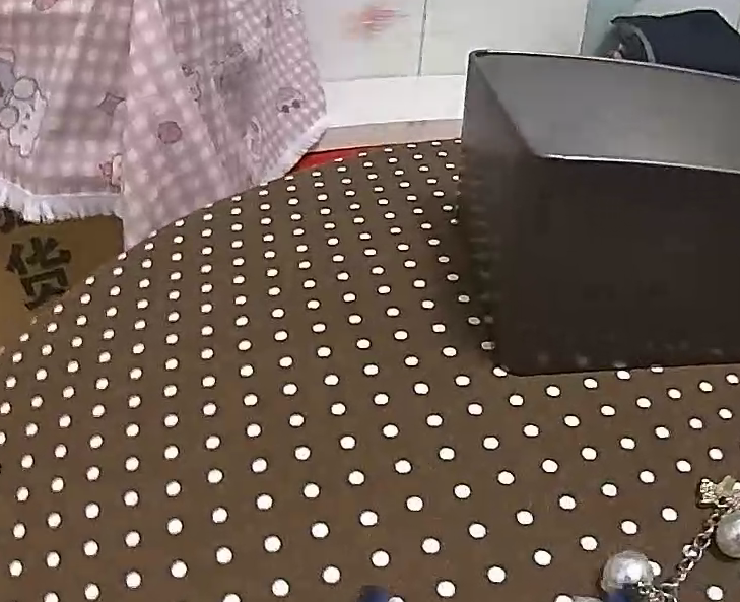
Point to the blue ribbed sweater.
no blue ribbed sweater in view
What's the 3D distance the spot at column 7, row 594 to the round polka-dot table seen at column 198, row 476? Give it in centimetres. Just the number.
6.2
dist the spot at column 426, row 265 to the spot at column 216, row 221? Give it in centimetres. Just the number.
9.2
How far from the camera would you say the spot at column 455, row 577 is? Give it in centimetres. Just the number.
12.7
